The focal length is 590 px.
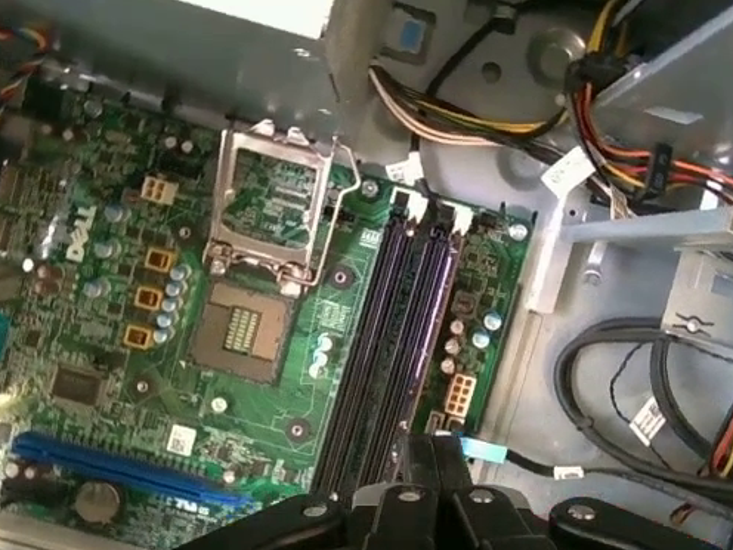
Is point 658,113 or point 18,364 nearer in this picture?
point 658,113

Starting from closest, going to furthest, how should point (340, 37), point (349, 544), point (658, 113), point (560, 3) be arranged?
point (349, 544), point (340, 37), point (658, 113), point (560, 3)

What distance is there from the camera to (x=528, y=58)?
0.908ft

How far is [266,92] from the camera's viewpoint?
7.75 inches

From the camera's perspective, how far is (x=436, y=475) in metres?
0.138

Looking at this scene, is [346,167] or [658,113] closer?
[658,113]

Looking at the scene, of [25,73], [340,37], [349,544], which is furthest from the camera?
[25,73]

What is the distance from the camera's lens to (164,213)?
27.2 cm

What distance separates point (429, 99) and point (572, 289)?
0.116 meters

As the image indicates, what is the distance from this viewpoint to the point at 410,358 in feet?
0.880

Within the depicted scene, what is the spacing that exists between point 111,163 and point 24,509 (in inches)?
6.49

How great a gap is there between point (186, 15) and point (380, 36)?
0.432 feet

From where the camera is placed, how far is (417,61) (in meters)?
0.276

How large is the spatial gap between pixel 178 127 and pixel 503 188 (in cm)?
15.5

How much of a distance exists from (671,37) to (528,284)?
0.133 meters

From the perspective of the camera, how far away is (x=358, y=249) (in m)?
0.272

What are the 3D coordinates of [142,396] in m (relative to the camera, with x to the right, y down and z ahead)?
(-0.104, 0.057, 0.277)

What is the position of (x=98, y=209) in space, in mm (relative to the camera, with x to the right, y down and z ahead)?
(-123, -30, 273)

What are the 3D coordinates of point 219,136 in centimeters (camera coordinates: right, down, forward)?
(-6.7, -6.3, 27.0)

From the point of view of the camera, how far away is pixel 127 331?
26.8 centimetres

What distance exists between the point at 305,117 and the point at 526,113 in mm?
118

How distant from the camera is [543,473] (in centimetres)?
27.6

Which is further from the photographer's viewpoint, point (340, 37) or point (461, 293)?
point (461, 293)
